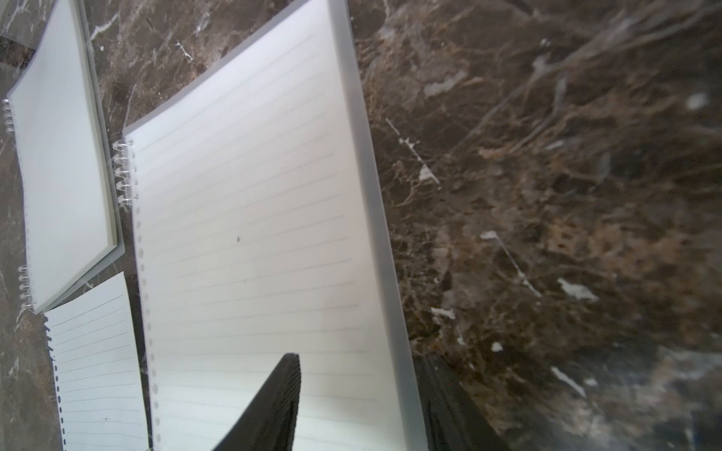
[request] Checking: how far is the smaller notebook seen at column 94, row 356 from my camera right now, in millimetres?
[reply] 218 mm.
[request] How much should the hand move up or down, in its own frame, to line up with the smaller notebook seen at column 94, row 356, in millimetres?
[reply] 106 mm down.
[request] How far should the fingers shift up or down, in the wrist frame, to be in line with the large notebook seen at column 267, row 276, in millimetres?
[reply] 5 mm up.
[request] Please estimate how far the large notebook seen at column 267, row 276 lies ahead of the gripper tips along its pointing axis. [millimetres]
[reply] 45 mm.
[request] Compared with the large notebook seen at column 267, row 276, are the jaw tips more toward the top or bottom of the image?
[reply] Bottom.
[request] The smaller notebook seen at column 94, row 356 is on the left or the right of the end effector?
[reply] Left.
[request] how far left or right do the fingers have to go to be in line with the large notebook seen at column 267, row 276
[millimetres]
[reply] 48 mm to the left.
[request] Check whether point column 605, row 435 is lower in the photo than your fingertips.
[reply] Yes.
